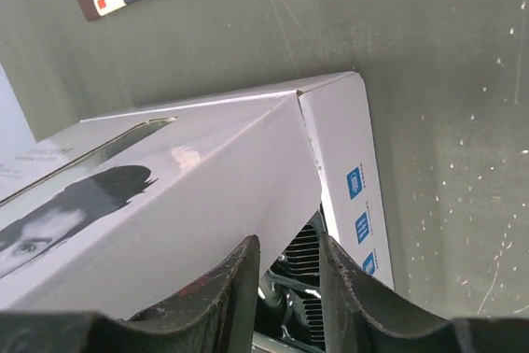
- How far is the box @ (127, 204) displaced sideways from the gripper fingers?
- Something like 5.5 cm to the left.
